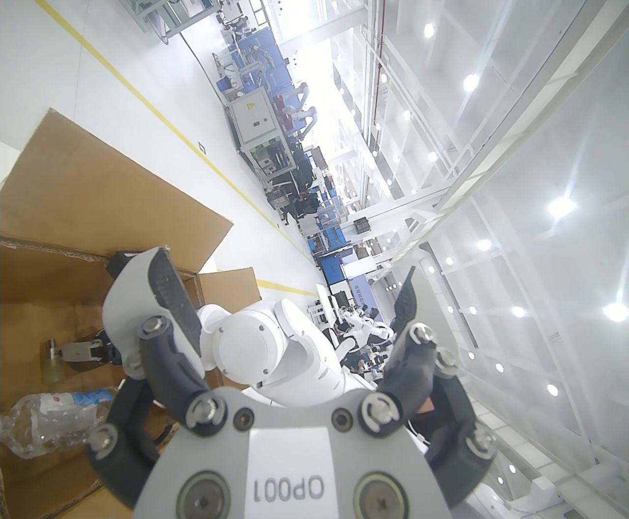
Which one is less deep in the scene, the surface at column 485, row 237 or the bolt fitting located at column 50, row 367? The bolt fitting located at column 50, row 367
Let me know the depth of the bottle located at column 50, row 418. 0.8 feet
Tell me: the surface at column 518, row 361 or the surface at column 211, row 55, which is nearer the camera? The surface at column 211, row 55
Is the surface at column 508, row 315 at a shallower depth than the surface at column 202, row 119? Nope
